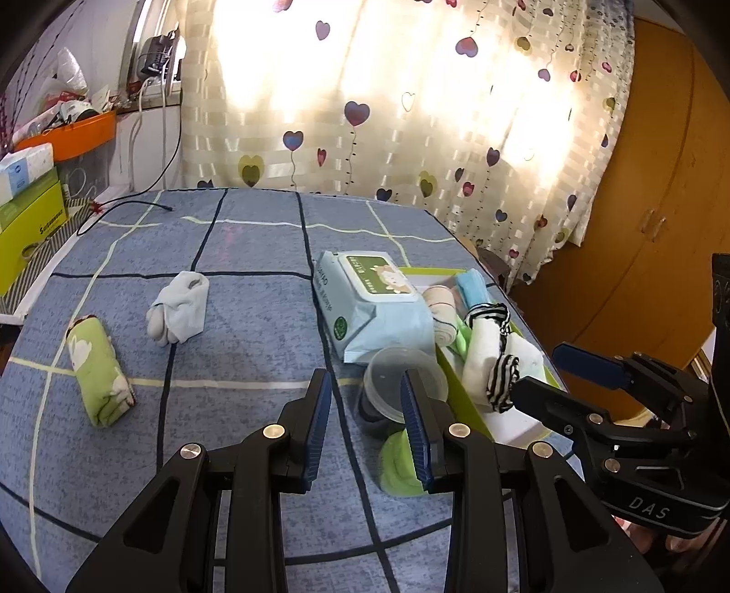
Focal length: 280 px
Along the viewing direction, how far away is the green lid at (402, 463)?
Answer: Close to 16.2cm.
If you stretched a string from point (152, 235) straight to the pale sock at (179, 307), how long would it be?
Answer: Around 23.4cm, point to point.
Range to the blue bedspread at (256, 256)?
Answer: Estimated at 37.7cm.
Judging by depth only, is the pale sock at (179, 307) nearer to the viewer than point (320, 141)? Answer yes or no.
Answer: yes
What's the distance to point (422, 451) from the camera position?
Answer: 7.2cm, roughly.
